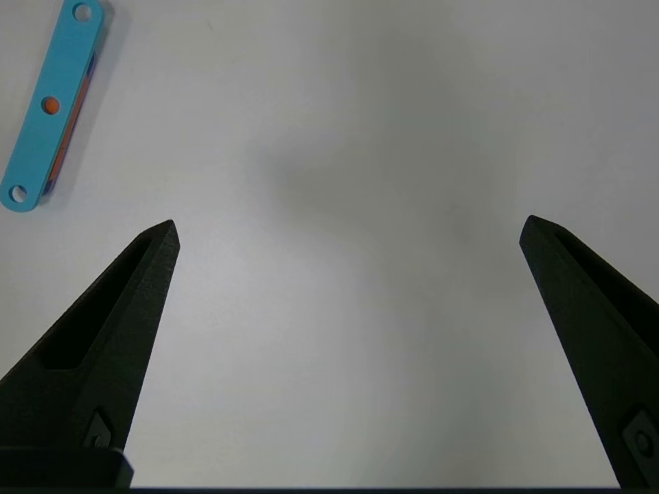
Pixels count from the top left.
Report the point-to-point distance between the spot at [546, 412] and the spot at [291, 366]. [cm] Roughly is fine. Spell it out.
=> Seventeen centimetres
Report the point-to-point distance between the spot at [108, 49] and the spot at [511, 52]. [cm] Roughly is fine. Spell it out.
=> Twenty-three centimetres
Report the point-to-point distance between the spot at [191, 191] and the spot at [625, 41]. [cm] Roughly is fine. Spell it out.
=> Twenty-seven centimetres
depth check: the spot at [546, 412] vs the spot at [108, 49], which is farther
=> The spot at [546, 412]
